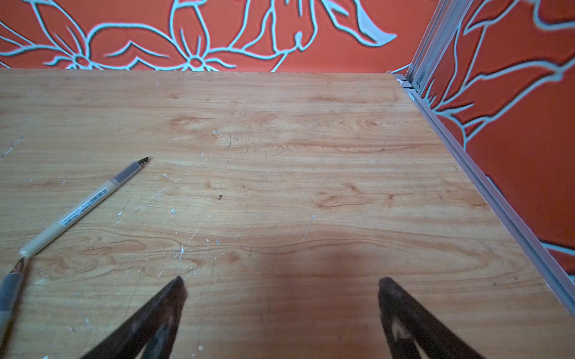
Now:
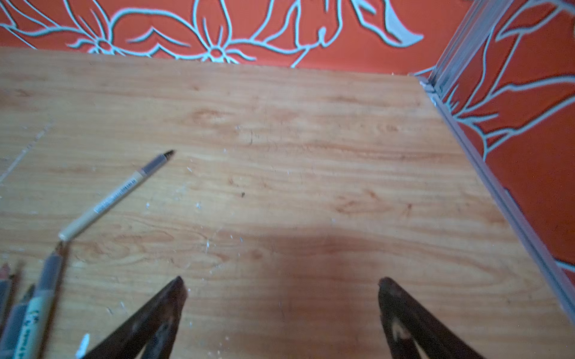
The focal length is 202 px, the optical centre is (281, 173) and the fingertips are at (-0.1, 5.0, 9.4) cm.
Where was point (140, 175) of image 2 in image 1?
[112, 184]
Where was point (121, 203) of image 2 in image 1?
[91, 215]
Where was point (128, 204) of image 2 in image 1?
[98, 215]
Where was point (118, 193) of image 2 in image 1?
[87, 203]
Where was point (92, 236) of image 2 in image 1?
[57, 251]
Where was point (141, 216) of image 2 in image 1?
[112, 226]
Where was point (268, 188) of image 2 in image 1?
[246, 188]
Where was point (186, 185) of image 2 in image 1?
[161, 192]
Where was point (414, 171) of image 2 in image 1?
[394, 162]
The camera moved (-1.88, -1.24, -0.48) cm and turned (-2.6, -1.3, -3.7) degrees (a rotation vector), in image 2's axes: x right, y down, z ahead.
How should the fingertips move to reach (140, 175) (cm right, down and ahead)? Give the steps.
In image 1: (112, 184)
Lens distortion: small
With the camera's turn undone = (112, 184) rotated by (2.6, 1.3, 3.7) degrees = (120, 164)
Parallax in x = 120 − 140 = -20 px
Pixels from centre = 120 − 281 = -161 px
Depth = (focal length × move right − pixels from centre × move ahead) ÷ parallax = (202 × (-1.88) − (-161) × (-0.48)) ÷ (-20) = (-379.76 − 77.28) ÷ (-20) = -457.04 ÷ (-20) = 22.9 cm
Right of the camera = (x − centre x) × depth ÷ focal length = (140 − 281) × 22.9 ÷ 202 = -16.0 cm
Down from the camera = (y − centre y) × depth ÷ focal length = (175 − 173) × 22.9 ÷ 202 = 0.2 cm
From the fingertips = (right, down, depth) − fingertips = (-16.0, 0.2, 22.9) − (-0.1, 5.0, 9.4) = (-15.9, -4.8, 13.5) cm
If I closed now, would that point be between the fingertips? no
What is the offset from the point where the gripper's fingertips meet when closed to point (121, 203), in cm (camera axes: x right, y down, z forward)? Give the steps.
In image 1: (91, 215)
Lens distortion: small
With the camera's turn undone = (91, 215) rotated by (2.6, 1.3, 3.7) degrees = (99, 193)
Parallax in x = 99 − 121 = -22 px
Pixels from centre = 99 − 281 = -182 px
Depth = (focal length × move right − pixels from centre × move ahead) ÷ parallax = (202 × (-1.88) − (-182) × (-0.48)) ÷ (-22) = (-379.76 − 87.36) ÷ (-22) = -467.12 ÷ (-22) = 21.2 cm
Right of the camera = (x − centre x) × depth ÷ focal length = (121 − 281) × 21.2 ÷ 202 = -16.8 cm
Down from the camera = (y − centre y) × depth ÷ focal length = (203 − 173) × 21.2 ÷ 202 = 3.1 cm
From the fingertips = (right, down, depth) − fingertips = (-16.8, 3.1, 21.2) − (-0.1, 5.0, 9.4) = (-16.7, -1.9, 11.8) cm
If I closed now, would that point be between the fingertips? no
